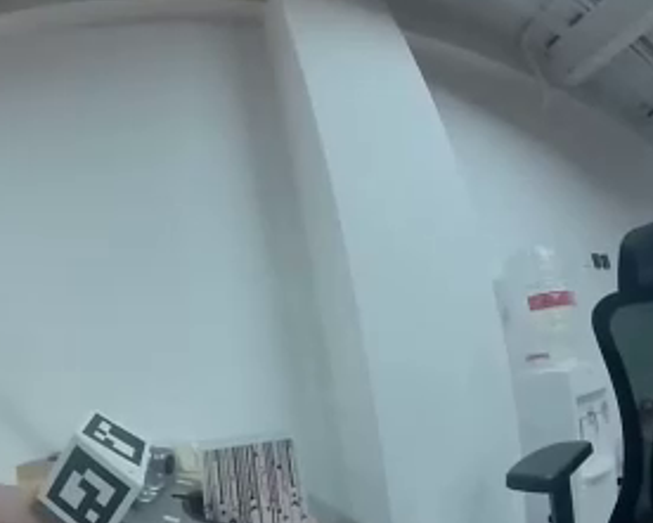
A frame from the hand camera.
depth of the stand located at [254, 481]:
249 mm
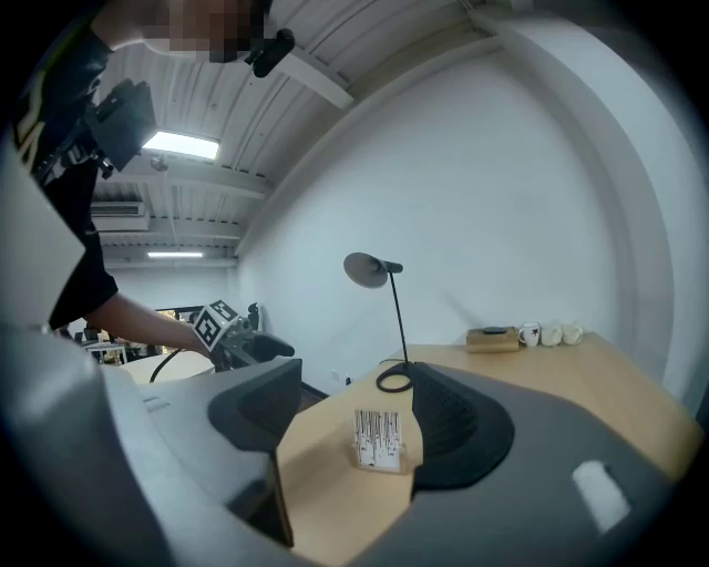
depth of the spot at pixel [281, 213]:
2034 mm
